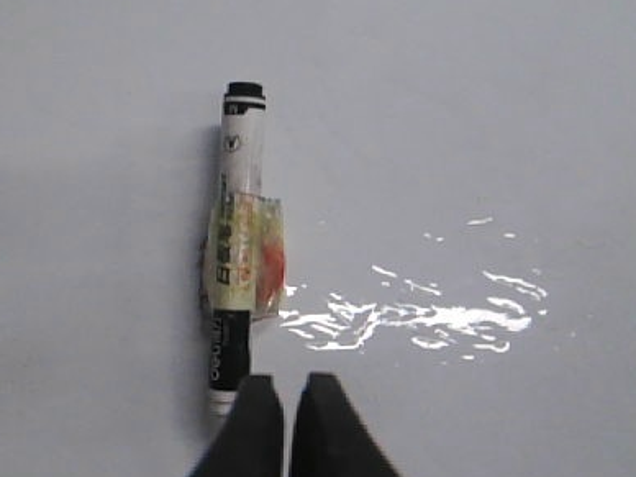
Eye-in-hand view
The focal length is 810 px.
From the camera, how far is point (626, 467) (cm)? Answer: 31.6 cm.
How much more distant from the viewpoint is point (148, 27) than point (263, 392) (cm)? Answer: 19.4 cm.
What's the length of the vector from point (148, 27) to point (263, 392) (cm)? Answer: 22.5 cm.
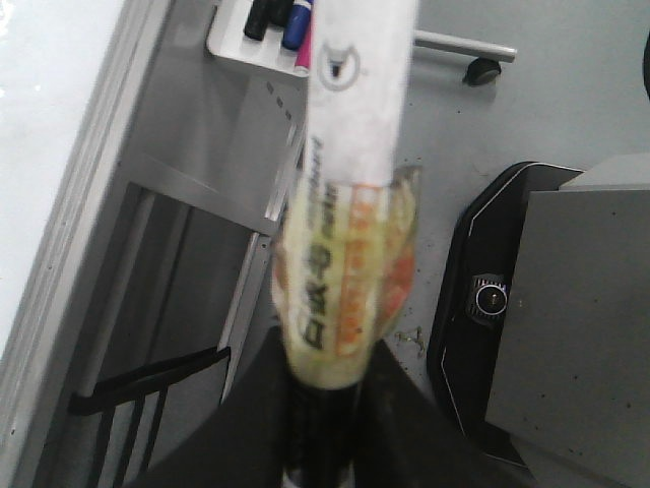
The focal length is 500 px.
From the camera, how far is point (548, 323) (cm)? Answer: 65.4 cm.
What's the length of the vector from point (564, 238) to point (611, 266) (cm)? Answer: 10.9 cm.
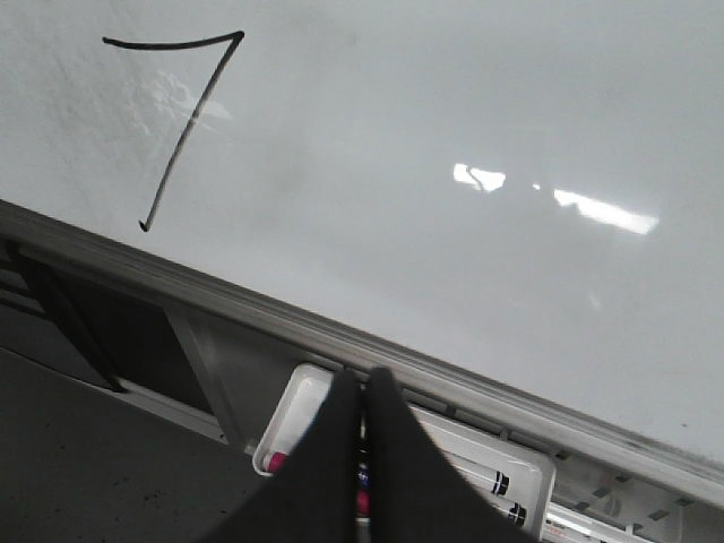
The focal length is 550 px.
From the camera, how far is point (344, 143) (cm)? Answer: 26.3 cm.
What's the length of the vector from point (398, 69) to point (344, 143) (cm)? Answer: 4.1 cm.
